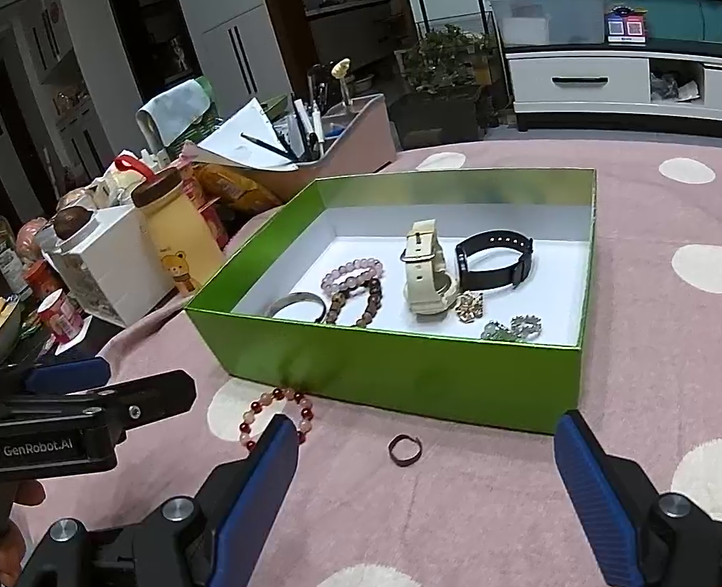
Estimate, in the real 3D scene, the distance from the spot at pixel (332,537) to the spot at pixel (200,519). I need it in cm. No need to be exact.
18 centimeters or so.

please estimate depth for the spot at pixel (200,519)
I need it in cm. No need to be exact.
Depth: 7 centimeters.

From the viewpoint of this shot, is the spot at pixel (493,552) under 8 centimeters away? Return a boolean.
false

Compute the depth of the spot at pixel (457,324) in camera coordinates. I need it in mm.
326 millimeters or so.

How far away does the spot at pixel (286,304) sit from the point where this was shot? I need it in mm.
The camera is 410 millimeters from the spot at pixel (286,304).

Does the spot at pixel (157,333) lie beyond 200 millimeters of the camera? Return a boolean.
true

